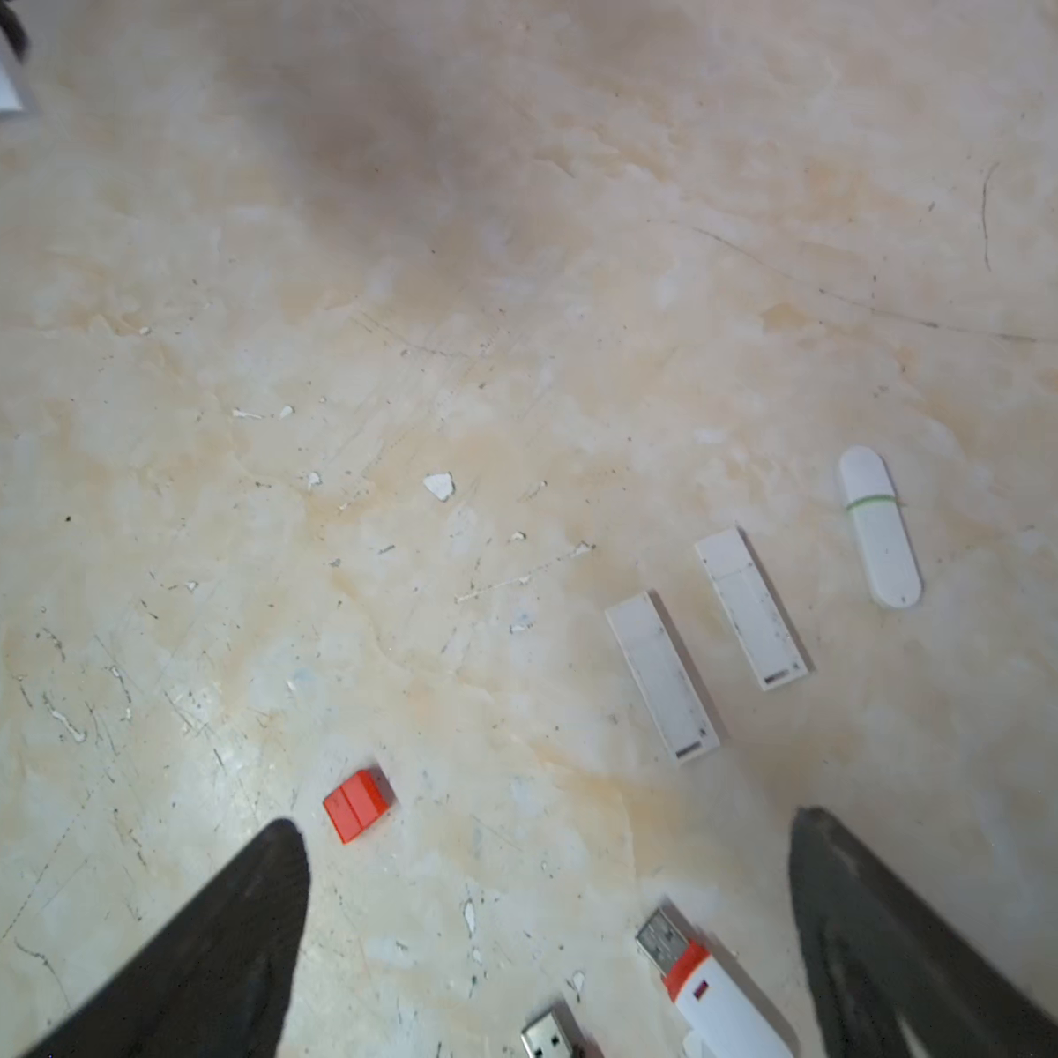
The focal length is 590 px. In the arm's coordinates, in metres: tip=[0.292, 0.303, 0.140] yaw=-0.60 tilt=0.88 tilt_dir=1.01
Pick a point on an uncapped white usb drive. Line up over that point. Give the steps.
Uncapped white usb drive: pixel (712, 993)
Where the gripper would land: (562, 815)
Gap right in the image ≈ 0.046 m
Gap up in the image ≈ -0.045 m
Image right, in the arm's axes = (cos(yaw), sin(yaw)) = (cos(-0.60), sin(-0.60)) = (0.825, -0.565)
Image up, in the arm's axes = (-sin(yaw), cos(yaw)) = (0.565, 0.825)
Move = gap right × image right + gap up × image up = 0.046 × (0.825, -0.565) + (-0.045) × (0.565, 0.825) = (0.013, -0.063) m
New position = tip + move = (0.292, 0.303) + (0.013, -0.063) = (0.305, 0.240) m
Length of the move = √(0.013² + (-0.063)²) = 0.064 m
Already lined up (within 0.02 m)? 0.064 ≥ 0.02, so no
